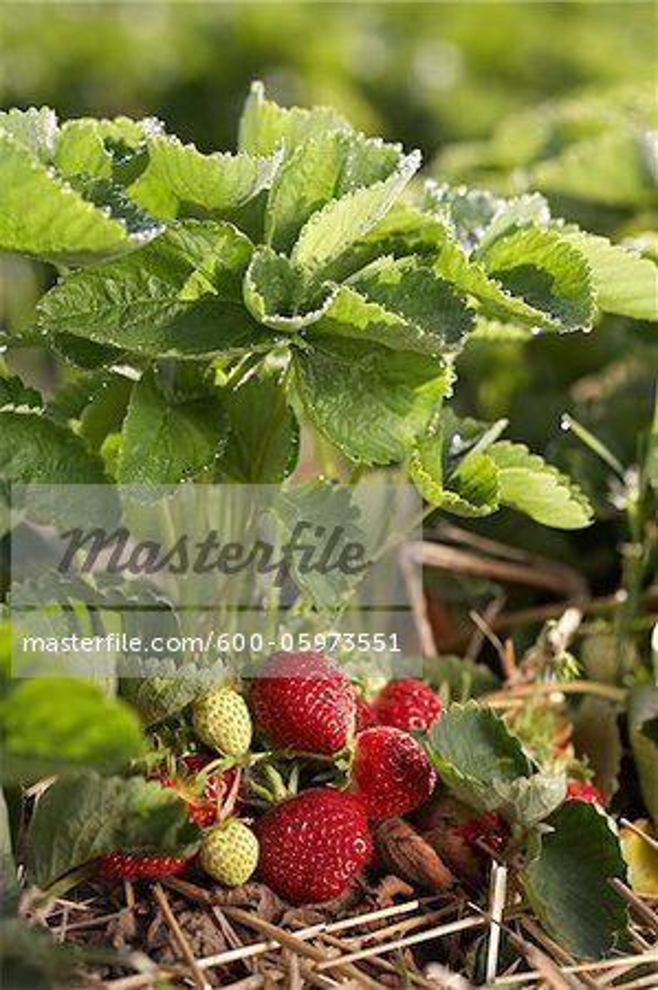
the green unripe strawberry at (229, 852) grip opening = 0.7in
true width of the ripe red strawberry at (313, 845) = 1.3in
the ripe red strawberry at (313, 845) depth value = 26.8in
